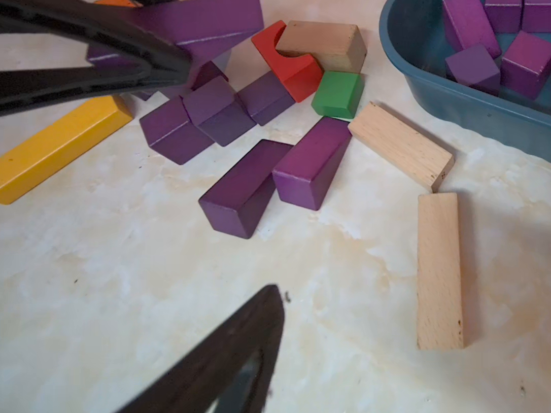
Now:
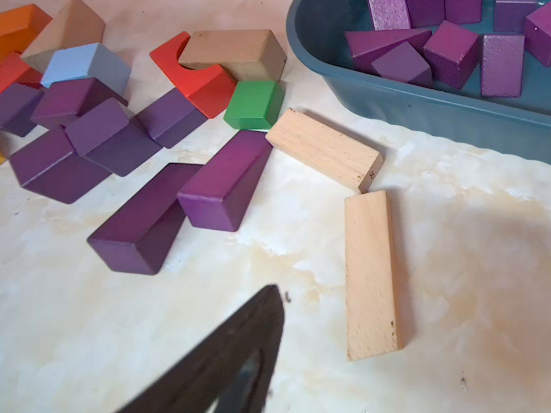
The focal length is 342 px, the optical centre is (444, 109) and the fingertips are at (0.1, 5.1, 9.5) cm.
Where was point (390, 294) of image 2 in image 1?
[458, 293]
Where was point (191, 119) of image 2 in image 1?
[283, 102]
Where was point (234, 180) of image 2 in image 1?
[320, 164]
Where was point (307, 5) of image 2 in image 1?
[398, 6]
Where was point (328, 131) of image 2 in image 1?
[405, 128]
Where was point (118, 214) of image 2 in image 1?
[222, 181]
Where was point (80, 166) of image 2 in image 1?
[192, 133]
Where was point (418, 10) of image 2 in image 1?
[495, 17]
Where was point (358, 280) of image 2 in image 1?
[429, 275]
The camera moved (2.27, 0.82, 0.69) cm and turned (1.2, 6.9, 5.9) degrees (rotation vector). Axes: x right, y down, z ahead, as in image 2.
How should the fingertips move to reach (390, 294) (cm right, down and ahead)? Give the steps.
Match in image 1: (458, 293)
Lens distortion: small
Corrected for the turn = (458, 293) rotated by (-1.2, -6.9, -5.9) degrees = (436, 302)
Shift in x = 436 - 390 = 46 px
Pixels from centre = 436 - 444 = -8 px
Depth = (focal length * move right - pixels from centre * move ahead) / shift = (342 * 2.27 - (-8) * 0.69) / 46 = (776.34 - (-5.52)) / 46 = 781.86 / 46 = 17.0 cm
Right of the camera ~ -2.7 cm
Down from the camera ~ 8.6 cm
Offset = (right, down, depth) - fingertips = (-2.7, 8.6, 17.0) - (0.1, 5.1, 9.5) = (-2.8, 3.5, 7.5) cm
Between the fingers? no
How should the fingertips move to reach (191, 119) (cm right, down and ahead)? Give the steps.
Match in image 1: (283, 102)
Lens distortion: small
Corrected for the turn = (283, 102) rotated by (-1.2, -6.9, -5.9) degrees = (230, 129)
Shift in x = 230 - 191 = 39 px
Pixels from centre = 230 - 444 = -214 px
Depth = (focal length * move right - pixels from centre * move ahead) / shift = (342 * 2.27 - (-214) * 0.69) / 39 = (776.34 - (-147.66)) / 39 = 924 / 39 = 23.7 cm
Right of the camera = (x - centre x) * depth / focal length = (191 - 444) * 23.7 / 342 = -17.5 cm
Down from the camera = (y - centre y) * depth / focal length = (119 - 109) * 23.7 / 342 = 0.7 cm
Offset = (right, down, depth) - fingertips = (-17.5, 0.7, 23.7) - (0.1, 5.1, 9.5) = (-17.6, -4.4, 14.2) cm
Between the fingers? no
